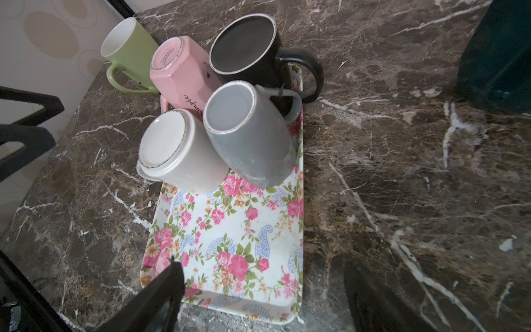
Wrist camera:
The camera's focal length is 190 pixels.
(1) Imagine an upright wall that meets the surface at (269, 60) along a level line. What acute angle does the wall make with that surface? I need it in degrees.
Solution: 12
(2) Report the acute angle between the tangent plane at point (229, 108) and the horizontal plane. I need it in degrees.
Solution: 4
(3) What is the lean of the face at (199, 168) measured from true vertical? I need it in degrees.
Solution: 1
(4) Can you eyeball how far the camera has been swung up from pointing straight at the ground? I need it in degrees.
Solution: 30
